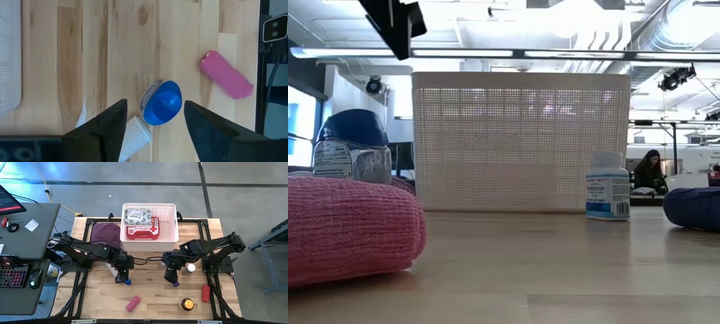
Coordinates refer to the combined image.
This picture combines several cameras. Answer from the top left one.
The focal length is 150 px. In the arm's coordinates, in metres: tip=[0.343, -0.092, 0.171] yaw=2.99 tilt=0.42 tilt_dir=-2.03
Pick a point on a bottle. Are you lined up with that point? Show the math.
Bottle: pixel (160, 103)
Where the gripper would land: (138, 96)
Offset right in the image ~ 0.022 m
Offset up in the image ~ -0.005 m
Image right, in the arm's axes = (cos(yaw), sin(yaw)) = (cos(2.99), sin(2.99)) = (-0.989, 0.151)
Image up, in the arm's axes = (-sin(yaw), cos(yaw)) = (-0.151, -0.989)
Move = offset right * image right + offset up * image up = 0.022 * (-0.989, 0.151) + (-0.005) * (-0.151, -0.989) = (-0.021, 0.008) m
Target = tip + move = (0.343, -0.092) + (-0.021, 0.008) = (0.322, -0.084) m
Length of the move = sqrt((-0.021)**2 + 0.008**2) = 0.022 m
Lined up (within 0.02 m)? 0.022 >= 0.02, so no
